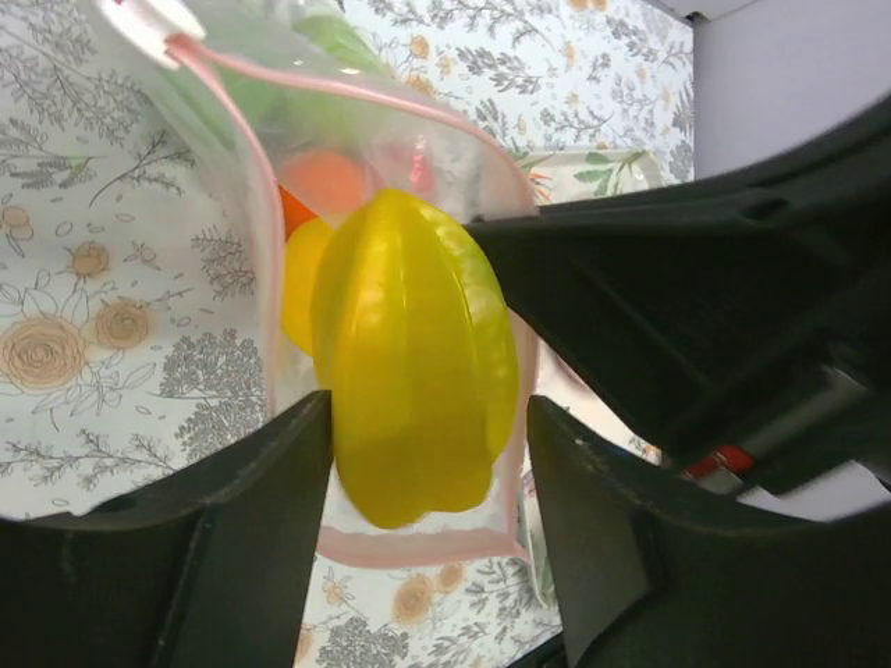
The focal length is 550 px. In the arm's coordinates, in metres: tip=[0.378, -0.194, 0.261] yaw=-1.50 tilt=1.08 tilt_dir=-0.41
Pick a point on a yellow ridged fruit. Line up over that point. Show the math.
Yellow ridged fruit: at (411, 377)
Spot straight below the gripper: (429, 405)
Gap right in the image ≈ -0.013 m
Gap up in the image ≈ 0.008 m
Image right, in the arm's axes = (cos(yaw), sin(yaw)) = (cos(-1.50), sin(-1.50)) = (0.071, -0.997)
Image up, in the arm's axes = (-sin(yaw), cos(yaw)) = (0.997, 0.071)
Move = gap right × image right + gap up × image up = -0.013 × (0.071, -0.997) + 0.008 × (0.997, 0.071) = (0.007, 0.014) m
New position = tip + move = (0.378, -0.194) + (0.007, 0.014) = (0.385, -0.180) m
Distance to move = √(0.007² + 0.014²) = 0.016 m
Already lined up (within 0.02 m)? 0.016 < 0.02, so yes
